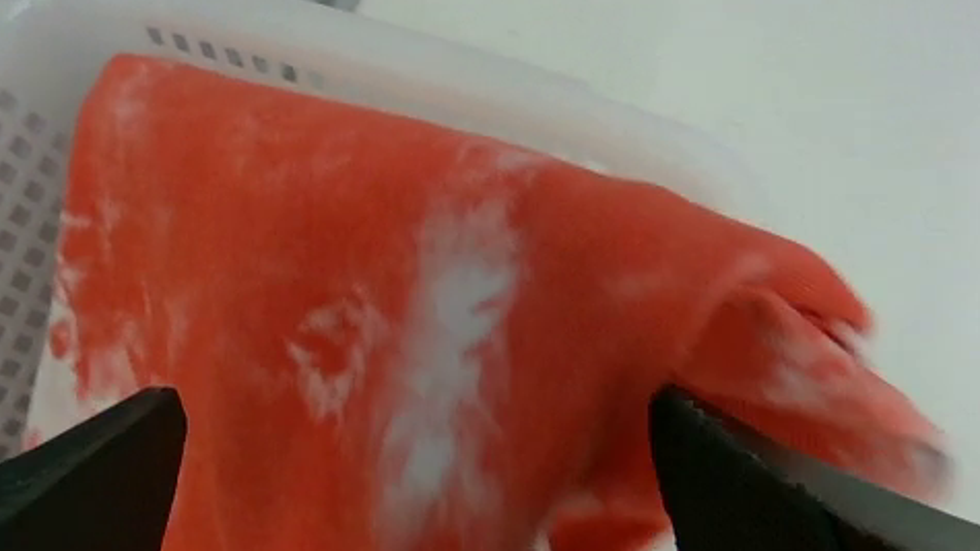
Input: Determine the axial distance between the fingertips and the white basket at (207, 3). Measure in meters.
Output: ~0.160 m
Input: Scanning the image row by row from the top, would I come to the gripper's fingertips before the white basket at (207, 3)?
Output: No
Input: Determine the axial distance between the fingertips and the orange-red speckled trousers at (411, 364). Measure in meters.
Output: ~0.020 m
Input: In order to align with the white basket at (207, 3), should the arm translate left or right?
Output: Left
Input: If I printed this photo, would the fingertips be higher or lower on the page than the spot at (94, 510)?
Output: Higher
